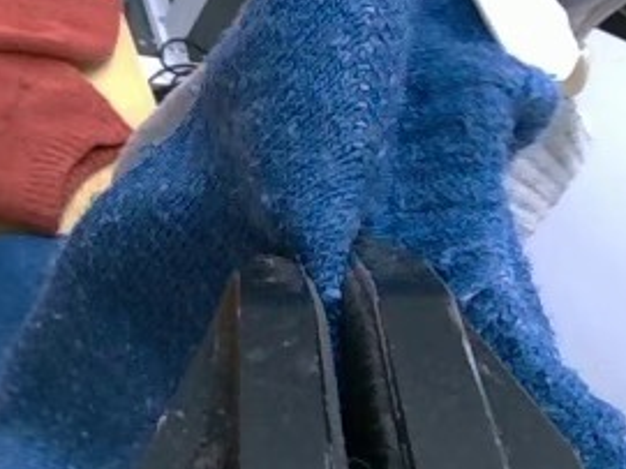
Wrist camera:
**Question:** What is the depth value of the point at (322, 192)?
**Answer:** approx. 10.0 cm

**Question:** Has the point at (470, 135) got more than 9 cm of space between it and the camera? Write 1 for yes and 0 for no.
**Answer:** 1

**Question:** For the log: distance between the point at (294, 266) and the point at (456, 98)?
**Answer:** approx. 3.8 cm

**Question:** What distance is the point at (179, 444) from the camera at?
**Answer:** approx. 6.9 cm

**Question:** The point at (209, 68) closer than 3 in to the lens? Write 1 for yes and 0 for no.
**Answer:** 0

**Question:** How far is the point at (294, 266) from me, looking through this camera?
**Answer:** approx. 9.1 cm

